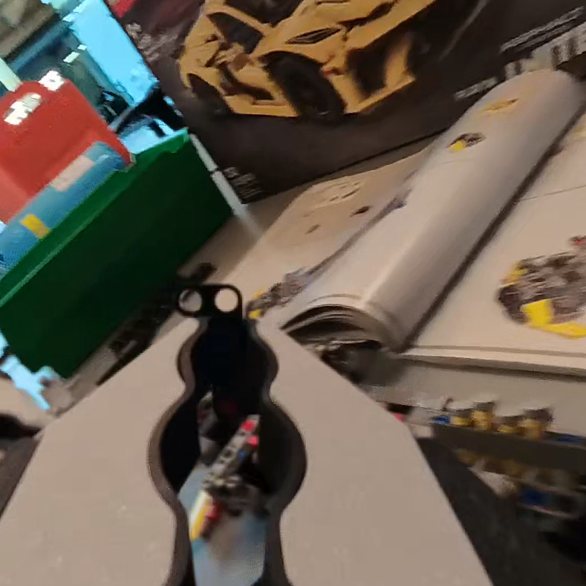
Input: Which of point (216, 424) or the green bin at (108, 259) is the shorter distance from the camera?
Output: point (216, 424)
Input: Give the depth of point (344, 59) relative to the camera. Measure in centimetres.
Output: 50.0
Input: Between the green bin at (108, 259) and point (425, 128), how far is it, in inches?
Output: 12.8
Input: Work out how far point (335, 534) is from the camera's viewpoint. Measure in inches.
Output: 3.0
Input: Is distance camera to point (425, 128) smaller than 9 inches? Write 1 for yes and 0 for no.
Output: 0
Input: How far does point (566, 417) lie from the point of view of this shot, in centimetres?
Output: 21.7
